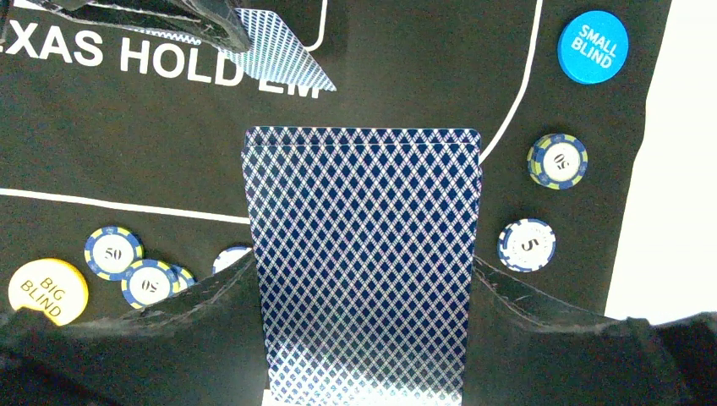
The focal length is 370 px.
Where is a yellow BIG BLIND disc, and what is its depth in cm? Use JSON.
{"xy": [48, 283], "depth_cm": 25.6}
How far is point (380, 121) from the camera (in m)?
0.263
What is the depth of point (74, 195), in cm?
25.5
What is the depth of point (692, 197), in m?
0.284
